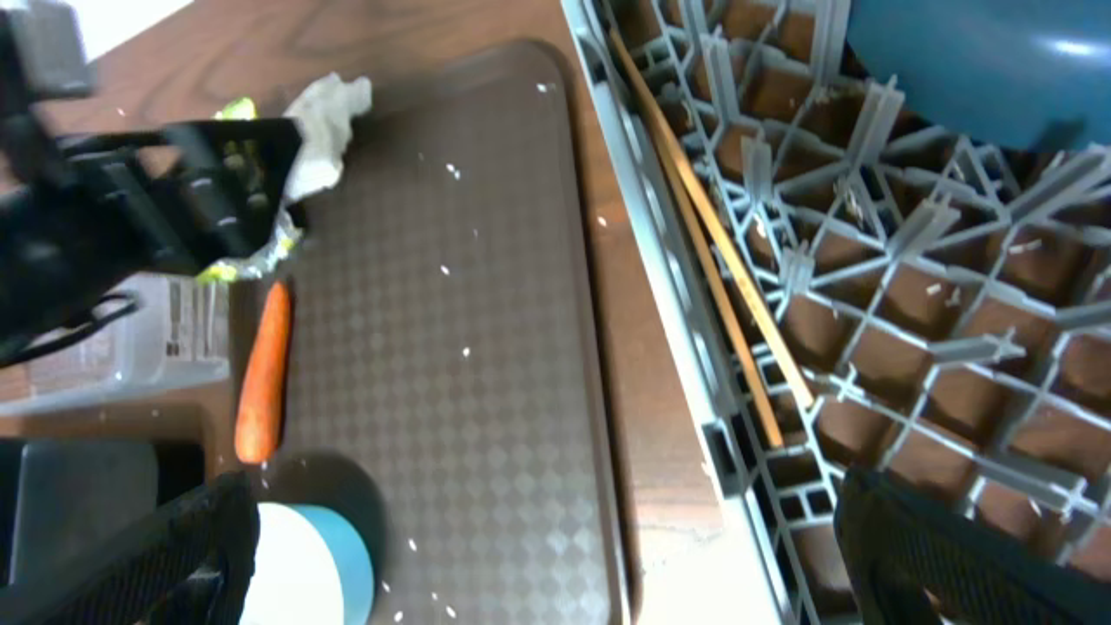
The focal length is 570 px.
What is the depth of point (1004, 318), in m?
0.269
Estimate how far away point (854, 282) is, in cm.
29.4
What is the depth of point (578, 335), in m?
0.351
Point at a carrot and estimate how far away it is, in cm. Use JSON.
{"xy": [264, 381], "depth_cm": 41.9}
